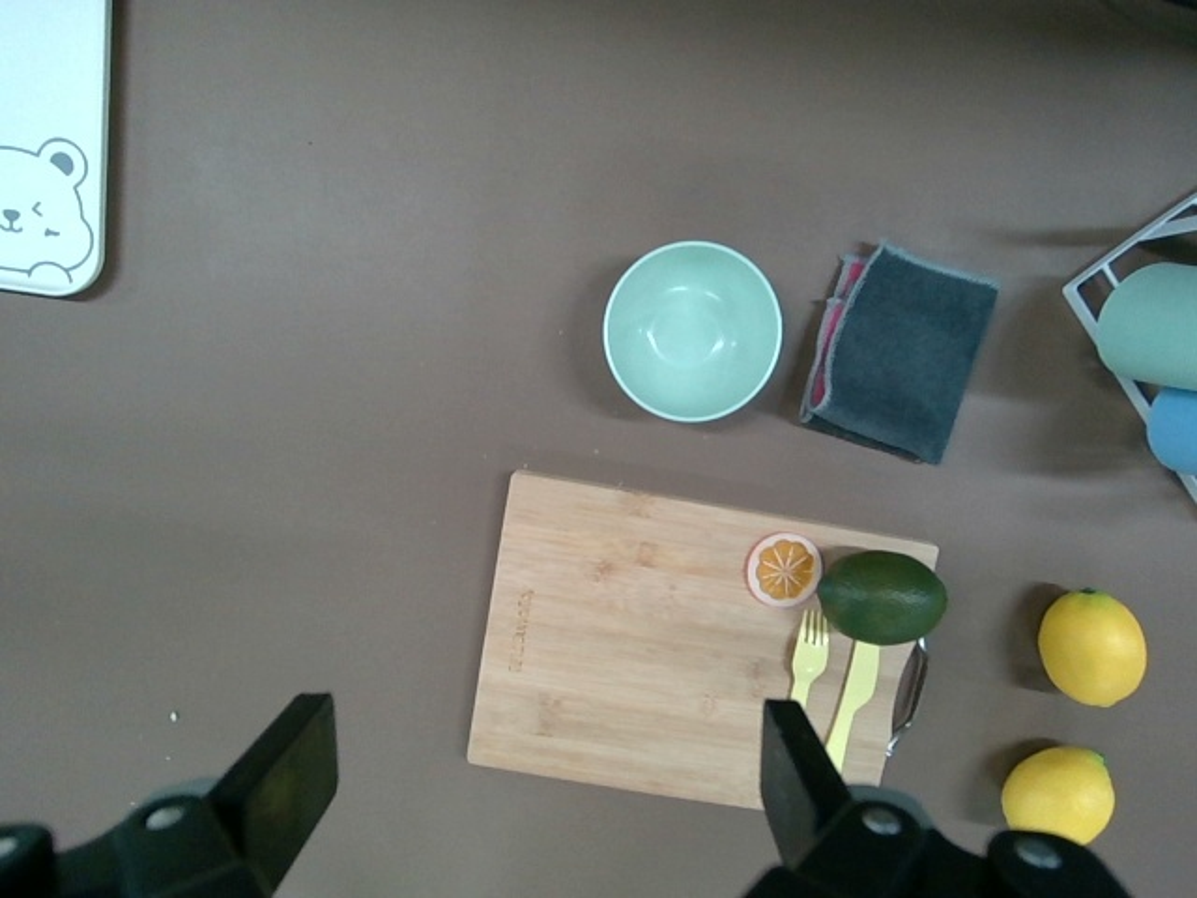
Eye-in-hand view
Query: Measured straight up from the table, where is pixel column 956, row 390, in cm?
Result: 1.8
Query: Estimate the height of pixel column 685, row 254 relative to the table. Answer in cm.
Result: 4.3
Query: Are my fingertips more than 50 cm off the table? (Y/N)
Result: N
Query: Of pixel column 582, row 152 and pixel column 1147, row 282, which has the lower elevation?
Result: pixel column 582, row 152
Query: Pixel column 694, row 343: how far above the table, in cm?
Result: 1.5
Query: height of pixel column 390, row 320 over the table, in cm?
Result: 0.0
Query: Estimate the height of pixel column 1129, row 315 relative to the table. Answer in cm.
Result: 7.6
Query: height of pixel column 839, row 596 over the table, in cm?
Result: 6.0
